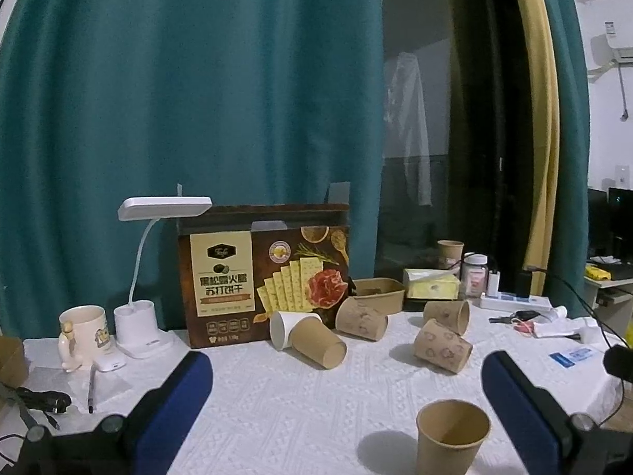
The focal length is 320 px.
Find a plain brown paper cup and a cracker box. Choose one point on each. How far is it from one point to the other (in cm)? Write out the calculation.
Plain brown paper cup: pixel (454, 428), depth ≈ 29.5 cm
Cracker box: pixel (249, 264), depth ≈ 56.0 cm
Difference across the image ≈ 33.8 cm
Depth difference = 56.0 - 29.5 = 26.5 cm
Total distance = sqrt(difference across the image^2 + depth difference^2) = sqrt(33.8^2 + 26.5^2) = 42.9 cm
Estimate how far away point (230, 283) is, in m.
0.551
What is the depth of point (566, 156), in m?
0.992
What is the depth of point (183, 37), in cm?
47.2
